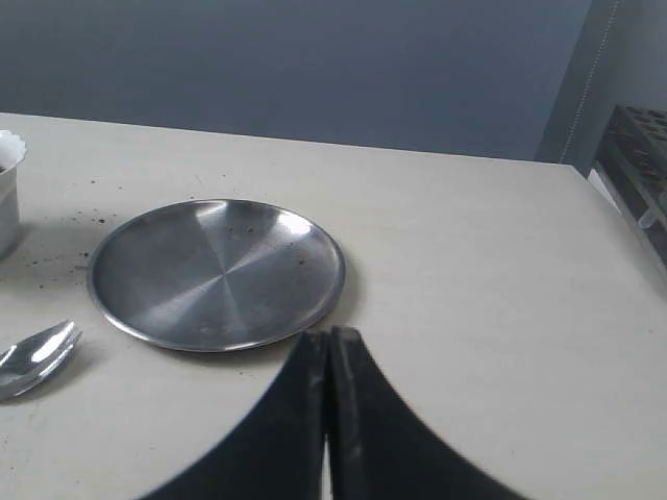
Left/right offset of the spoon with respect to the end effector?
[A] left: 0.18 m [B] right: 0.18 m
A
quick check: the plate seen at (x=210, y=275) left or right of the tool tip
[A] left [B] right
A
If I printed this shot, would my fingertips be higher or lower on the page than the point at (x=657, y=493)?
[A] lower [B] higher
B
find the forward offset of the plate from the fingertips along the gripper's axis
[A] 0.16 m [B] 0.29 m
B
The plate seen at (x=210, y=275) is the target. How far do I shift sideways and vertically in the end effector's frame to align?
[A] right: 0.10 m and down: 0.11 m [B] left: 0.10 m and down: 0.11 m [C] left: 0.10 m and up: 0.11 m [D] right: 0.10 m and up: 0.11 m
B
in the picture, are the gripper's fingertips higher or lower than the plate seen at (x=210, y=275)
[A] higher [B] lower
B
